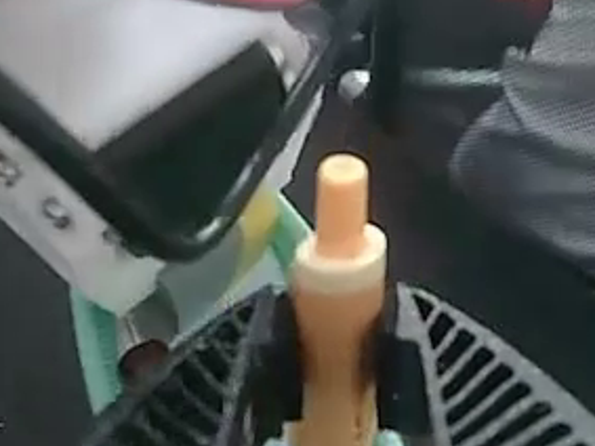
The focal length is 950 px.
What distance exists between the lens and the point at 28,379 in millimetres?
395

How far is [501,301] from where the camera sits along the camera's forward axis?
20.24 inches

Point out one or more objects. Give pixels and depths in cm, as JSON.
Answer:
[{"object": "yellow pen", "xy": [337, 392], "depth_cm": 13.9}]

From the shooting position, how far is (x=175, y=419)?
0.356ft

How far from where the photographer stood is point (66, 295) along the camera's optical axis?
1.446 ft

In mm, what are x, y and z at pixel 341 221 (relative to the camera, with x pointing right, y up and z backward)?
(6, 0, -128)

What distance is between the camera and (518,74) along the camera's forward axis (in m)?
0.656

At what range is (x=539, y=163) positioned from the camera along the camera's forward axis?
652 millimetres

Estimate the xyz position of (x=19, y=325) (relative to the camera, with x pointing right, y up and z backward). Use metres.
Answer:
(-0.115, -0.042, -0.419)

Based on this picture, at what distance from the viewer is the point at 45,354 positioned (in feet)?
1.339

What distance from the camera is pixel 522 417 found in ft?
0.342
